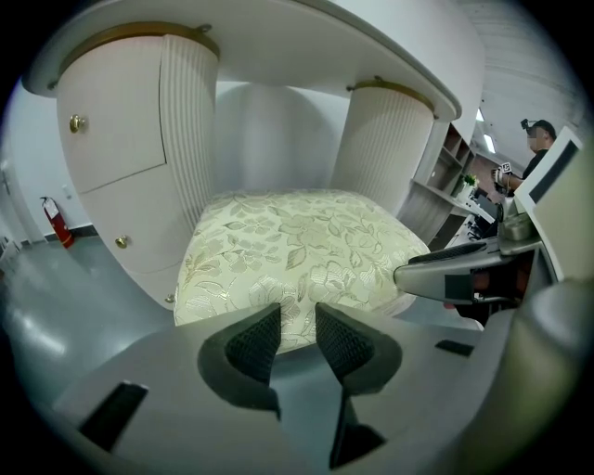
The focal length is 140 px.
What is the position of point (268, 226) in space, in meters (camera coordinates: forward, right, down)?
(0.150, -0.031, -0.010)

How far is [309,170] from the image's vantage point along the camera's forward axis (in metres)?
0.767

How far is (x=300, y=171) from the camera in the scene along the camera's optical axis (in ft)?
2.489

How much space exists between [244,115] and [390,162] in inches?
25.53

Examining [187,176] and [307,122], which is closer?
[187,176]

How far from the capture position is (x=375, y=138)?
1.139ft

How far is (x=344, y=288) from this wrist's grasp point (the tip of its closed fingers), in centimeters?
3.6

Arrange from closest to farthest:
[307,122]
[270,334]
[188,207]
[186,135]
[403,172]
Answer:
1. [270,334]
2. [186,135]
3. [188,207]
4. [403,172]
5. [307,122]

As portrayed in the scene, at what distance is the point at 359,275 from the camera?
4.86 inches

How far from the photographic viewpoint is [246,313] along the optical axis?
91 millimetres

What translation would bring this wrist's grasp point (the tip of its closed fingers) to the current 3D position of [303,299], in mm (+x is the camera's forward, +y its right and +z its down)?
(4, -3, 1)

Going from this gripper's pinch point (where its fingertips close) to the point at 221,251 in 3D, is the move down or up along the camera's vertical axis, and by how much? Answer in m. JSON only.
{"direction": "up", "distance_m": 0.038}

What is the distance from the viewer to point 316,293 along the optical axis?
11.9 centimetres

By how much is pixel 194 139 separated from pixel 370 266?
0.370 metres

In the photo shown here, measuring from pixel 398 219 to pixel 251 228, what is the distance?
1.468m

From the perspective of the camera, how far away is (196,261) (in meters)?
0.119

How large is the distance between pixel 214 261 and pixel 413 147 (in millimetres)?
591

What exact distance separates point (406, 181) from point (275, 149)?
61.9cm

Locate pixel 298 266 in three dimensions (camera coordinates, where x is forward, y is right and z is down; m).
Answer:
(0.127, 0.001, 0.028)

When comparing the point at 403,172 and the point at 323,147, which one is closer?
the point at 403,172

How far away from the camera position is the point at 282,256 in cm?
13.0

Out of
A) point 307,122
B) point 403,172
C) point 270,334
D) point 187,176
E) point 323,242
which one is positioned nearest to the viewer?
point 270,334

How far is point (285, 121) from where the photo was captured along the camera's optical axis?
57.1 centimetres

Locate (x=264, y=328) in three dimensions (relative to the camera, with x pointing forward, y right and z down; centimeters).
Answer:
(8.5, -2.3, 6.4)

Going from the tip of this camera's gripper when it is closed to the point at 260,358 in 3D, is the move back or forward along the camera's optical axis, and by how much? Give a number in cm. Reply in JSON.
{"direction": "back", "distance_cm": 3.3}

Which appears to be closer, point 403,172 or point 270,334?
point 270,334

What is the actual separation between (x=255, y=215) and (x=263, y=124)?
2.169 feet
